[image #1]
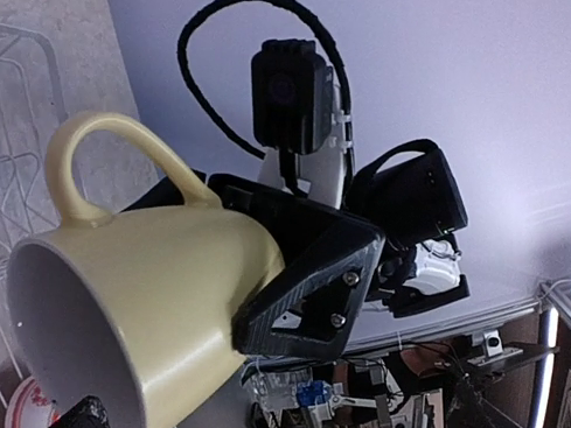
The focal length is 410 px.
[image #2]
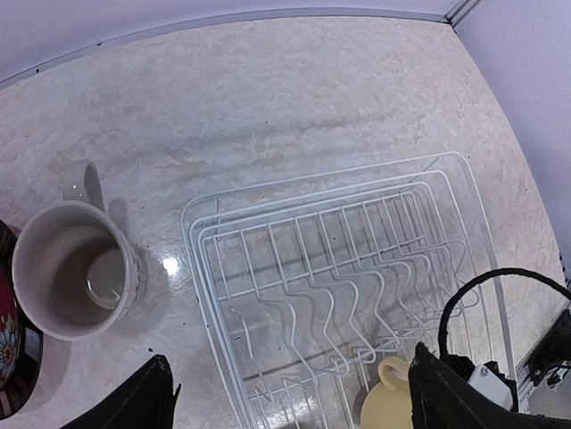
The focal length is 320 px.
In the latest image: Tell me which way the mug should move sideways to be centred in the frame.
Right
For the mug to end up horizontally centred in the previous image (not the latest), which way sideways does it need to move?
Right
